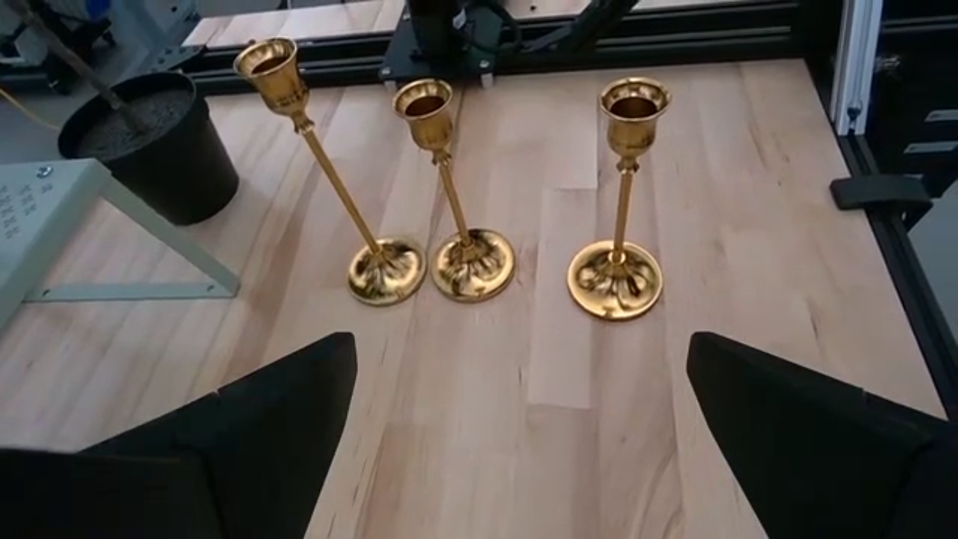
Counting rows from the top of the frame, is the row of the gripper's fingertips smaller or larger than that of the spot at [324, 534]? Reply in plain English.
The row number is smaller for the gripper's fingertips.

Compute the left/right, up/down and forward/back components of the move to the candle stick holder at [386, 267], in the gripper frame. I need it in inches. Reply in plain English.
You'd move 3.4in left, 2.8in down and 10.4in forward.

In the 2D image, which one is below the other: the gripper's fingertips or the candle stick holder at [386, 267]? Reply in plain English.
The gripper's fingertips appear below the candle stick holder at [386, 267] in the 2D image.

